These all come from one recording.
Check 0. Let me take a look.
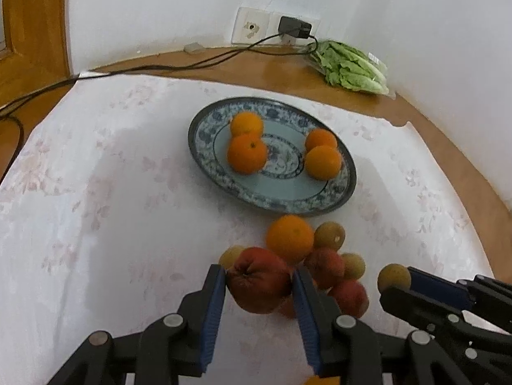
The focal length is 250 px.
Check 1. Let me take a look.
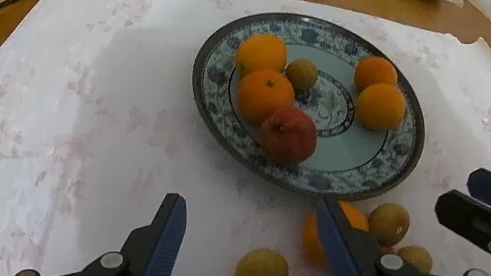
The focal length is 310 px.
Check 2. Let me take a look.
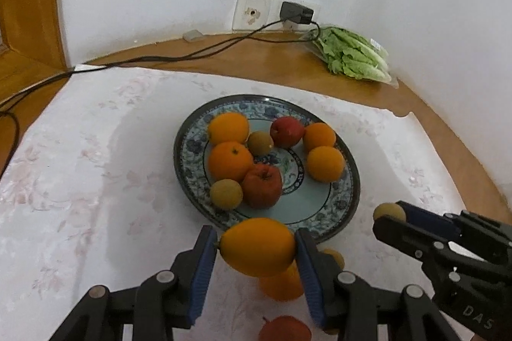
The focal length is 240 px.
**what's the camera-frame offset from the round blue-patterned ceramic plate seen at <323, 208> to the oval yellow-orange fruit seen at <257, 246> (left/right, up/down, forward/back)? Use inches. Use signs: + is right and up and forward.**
(-2.3, -0.1, -3.7)

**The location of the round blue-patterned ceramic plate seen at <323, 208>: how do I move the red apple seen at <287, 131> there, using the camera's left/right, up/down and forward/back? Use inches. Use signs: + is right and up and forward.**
(+1.2, -2.8, -0.7)

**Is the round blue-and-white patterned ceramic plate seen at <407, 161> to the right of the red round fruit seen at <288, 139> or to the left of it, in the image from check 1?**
right

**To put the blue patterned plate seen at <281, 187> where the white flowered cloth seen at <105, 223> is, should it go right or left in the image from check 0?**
left

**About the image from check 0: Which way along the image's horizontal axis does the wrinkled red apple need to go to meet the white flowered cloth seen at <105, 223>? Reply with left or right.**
left

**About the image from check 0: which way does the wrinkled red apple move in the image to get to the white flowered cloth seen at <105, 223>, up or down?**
up

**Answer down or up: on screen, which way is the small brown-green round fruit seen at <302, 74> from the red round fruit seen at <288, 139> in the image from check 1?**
up

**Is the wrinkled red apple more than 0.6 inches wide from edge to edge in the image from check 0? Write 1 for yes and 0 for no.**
1

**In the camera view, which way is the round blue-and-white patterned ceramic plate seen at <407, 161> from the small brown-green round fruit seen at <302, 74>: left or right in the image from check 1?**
right

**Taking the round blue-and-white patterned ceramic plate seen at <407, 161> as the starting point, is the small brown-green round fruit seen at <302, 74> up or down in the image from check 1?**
up

